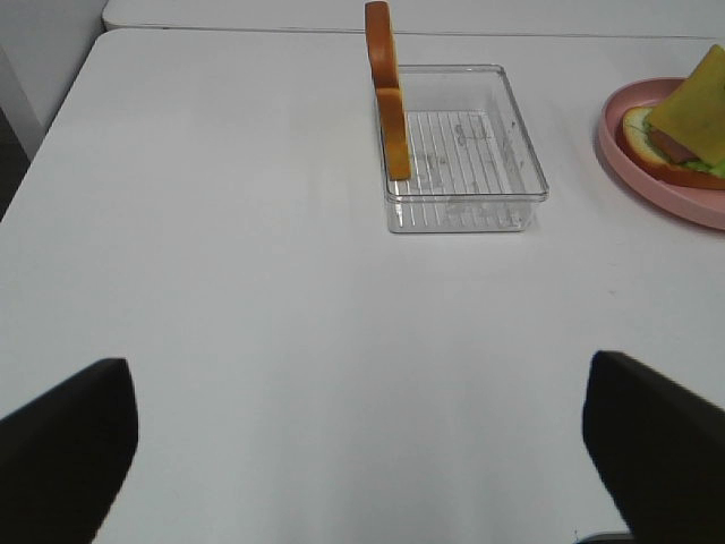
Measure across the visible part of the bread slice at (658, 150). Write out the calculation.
Actual span ≈ 9.8 cm
Endpoints: (623, 116), (696, 188)
Span in pixels = sqrt((696 - 623)^2 + (188 - 116)^2) = 103 px
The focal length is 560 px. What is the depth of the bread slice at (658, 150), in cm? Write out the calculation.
Depth = focal length * actual span / span in pixels = 560 * 9.8 / 103 = 53.3 cm
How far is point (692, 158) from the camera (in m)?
0.514
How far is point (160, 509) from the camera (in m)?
0.333
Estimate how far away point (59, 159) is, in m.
0.527
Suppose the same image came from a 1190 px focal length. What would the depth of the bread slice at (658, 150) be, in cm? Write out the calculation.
Depth = focal length * actual span / span in pixels = 1190 * 9.8 / 103 = 113.2 cm
